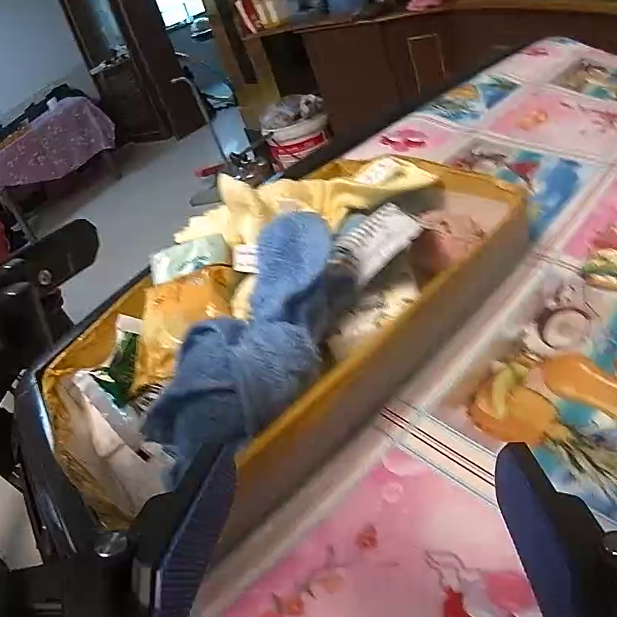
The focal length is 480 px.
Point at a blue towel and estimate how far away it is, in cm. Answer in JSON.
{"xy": [239, 374], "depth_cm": 18.6}
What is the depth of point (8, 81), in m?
3.29
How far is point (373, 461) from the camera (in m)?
0.22
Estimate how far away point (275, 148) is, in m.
1.95
